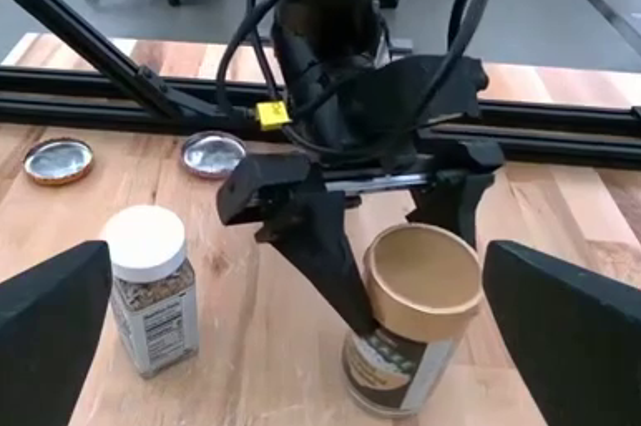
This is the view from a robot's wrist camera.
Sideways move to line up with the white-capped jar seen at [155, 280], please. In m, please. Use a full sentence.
In the left-right direction, the white-capped jar seen at [155, 280] is displaced from the claw by 0.060 meters to the left.

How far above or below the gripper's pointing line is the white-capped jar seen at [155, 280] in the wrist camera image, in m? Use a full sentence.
Relative to where the jaws point in the wrist view, the white-capped jar seen at [155, 280] is 0.095 meters down.

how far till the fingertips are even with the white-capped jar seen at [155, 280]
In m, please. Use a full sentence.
Counting only the direction the gripper points, the white-capped jar seen at [155, 280] is ahead of the jaw tips by 0.150 meters.

